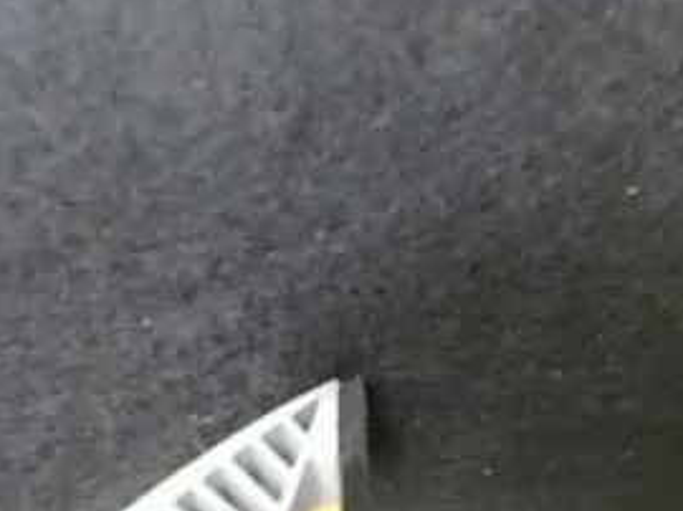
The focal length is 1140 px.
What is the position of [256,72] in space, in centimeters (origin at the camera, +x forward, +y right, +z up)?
(8.1, -0.6, 1.3)

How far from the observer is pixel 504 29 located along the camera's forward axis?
7.8cm

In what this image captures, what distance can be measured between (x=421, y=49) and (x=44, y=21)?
0.086ft

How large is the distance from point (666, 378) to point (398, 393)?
2.2 centimetres

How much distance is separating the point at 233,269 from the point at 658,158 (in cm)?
3.3

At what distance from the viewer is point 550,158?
3.22 inches

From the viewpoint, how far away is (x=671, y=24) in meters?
0.08

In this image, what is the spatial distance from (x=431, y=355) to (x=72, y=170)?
0.03 metres

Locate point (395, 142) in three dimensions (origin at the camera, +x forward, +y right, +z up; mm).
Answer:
(83, 4, 8)

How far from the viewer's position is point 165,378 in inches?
3.71

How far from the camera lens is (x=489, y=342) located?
0.09 metres

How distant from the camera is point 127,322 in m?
0.09

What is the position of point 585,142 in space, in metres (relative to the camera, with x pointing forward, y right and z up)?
(0.081, 0.018, 0.008)

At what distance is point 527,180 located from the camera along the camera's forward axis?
0.271ft

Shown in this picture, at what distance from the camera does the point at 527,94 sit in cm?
8.0

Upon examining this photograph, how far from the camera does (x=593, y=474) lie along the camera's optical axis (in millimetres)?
95
